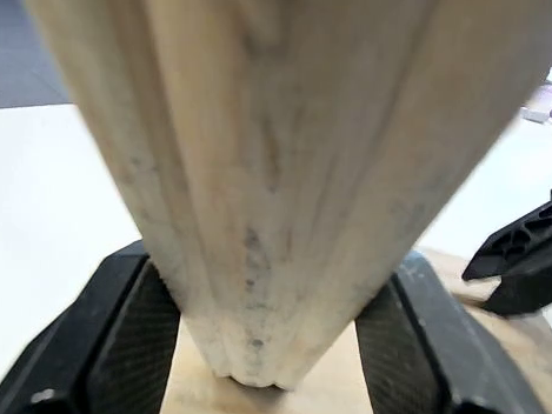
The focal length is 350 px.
[request] Given pixel <368, 384> and pixel <227, 358>, return the one farther from the camera. Reply in plain English.
[reply] Given pixel <368, 384> and pixel <227, 358>, the farther one from the lens is pixel <227, 358>.
[request] Depth estimate for pixel <214, 305>, please. Answer in mm. Reply in plain English.
[reply] The distance between the lens and pixel <214, 305> is 72 mm.
[request] Depth reading at pixel <230, 216>, in mm? Reply in plain English.
[reply] From where the picture was taken, pixel <230, 216> is about 52 mm away.
[request] Estimate how far from the lens pixel <407, 300> is. Answer in mm. Reply in plain English.
[reply] The camera sees pixel <407, 300> at a depth of 60 mm.
